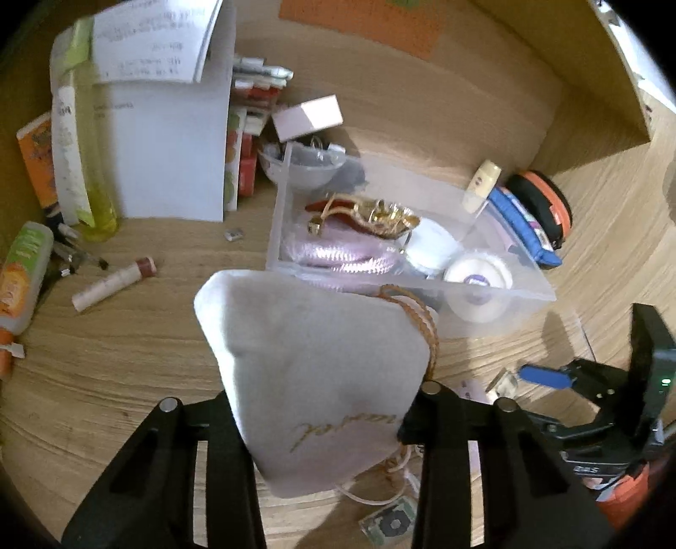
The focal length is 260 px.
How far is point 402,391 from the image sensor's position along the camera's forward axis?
7.6cm

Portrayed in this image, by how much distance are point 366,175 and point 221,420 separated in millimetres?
248

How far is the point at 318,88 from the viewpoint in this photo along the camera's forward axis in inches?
10.56

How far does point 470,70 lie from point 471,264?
1.024ft

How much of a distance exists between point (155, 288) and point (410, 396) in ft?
0.642

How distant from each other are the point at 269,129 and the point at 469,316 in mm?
264

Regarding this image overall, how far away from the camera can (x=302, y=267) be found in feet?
0.405

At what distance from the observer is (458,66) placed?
25.6cm

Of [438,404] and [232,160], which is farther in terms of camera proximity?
[232,160]

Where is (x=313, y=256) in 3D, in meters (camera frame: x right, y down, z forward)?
(-0.014, -0.010, 0.143)

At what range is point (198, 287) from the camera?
0.183 metres

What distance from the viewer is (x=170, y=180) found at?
0.635ft

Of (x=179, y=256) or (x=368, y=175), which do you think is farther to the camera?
(x=368, y=175)

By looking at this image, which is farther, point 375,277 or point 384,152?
point 384,152

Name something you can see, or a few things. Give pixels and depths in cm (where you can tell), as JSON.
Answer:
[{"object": "pale grey cloth pouch", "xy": [317, 363]}, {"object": "clear plastic bin", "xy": [498, 296]}, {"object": "lip-balm stick", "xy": [114, 285], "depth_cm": 14.7}]

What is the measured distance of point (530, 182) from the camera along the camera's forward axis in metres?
0.354

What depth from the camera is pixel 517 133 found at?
34.9 cm

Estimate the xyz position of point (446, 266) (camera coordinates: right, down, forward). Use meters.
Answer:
(0.106, -0.008, 0.239)
